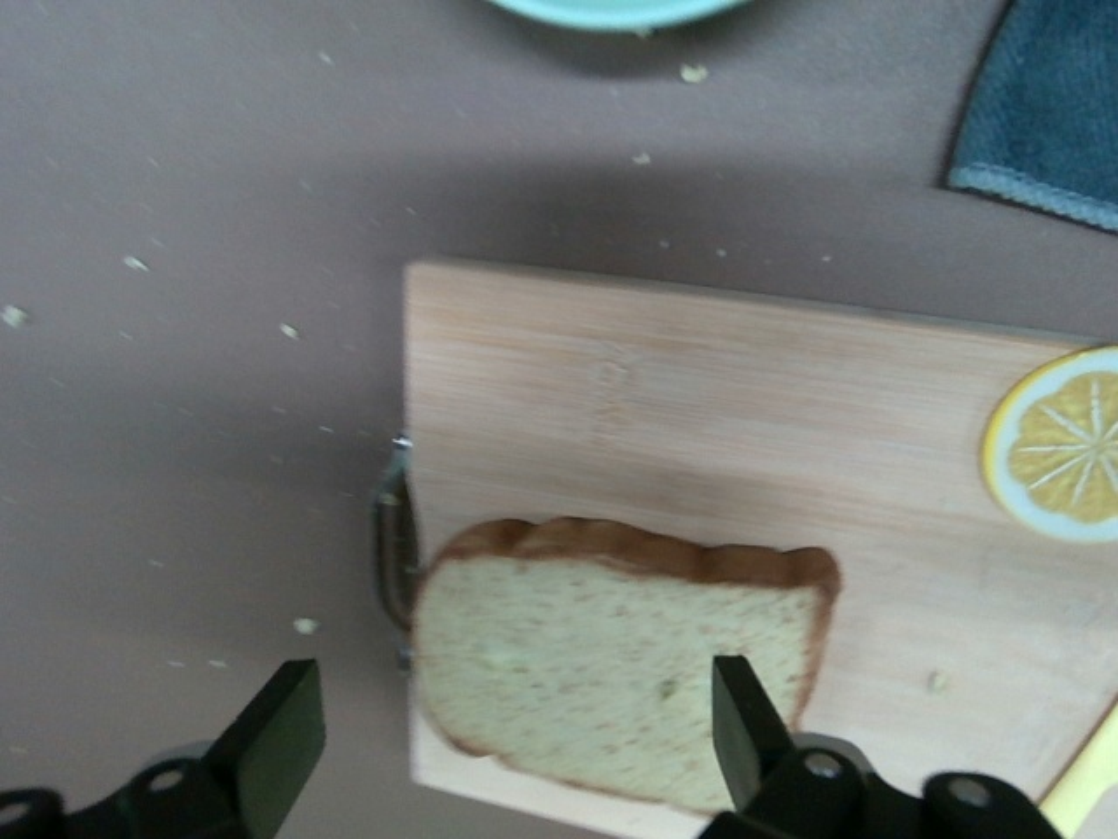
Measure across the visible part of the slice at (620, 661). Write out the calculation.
Real size ~ 14.2 cm
Endpoints: (415, 635), (812, 687)
Size in the image = sqrt((812 - 415)**2 + (687 - 635)**2) = 400 px
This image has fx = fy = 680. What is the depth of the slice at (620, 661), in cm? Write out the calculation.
Depth = focal length * real size / size in the image = 680 * 14.2 / 400 = 24.1 cm
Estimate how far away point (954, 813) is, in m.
0.092
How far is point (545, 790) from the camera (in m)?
0.296
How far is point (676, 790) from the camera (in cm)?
25.7
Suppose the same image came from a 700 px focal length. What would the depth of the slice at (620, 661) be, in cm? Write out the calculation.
Depth = focal length * real size / size in the image = 700 * 14.2 / 400 = 24.9 cm
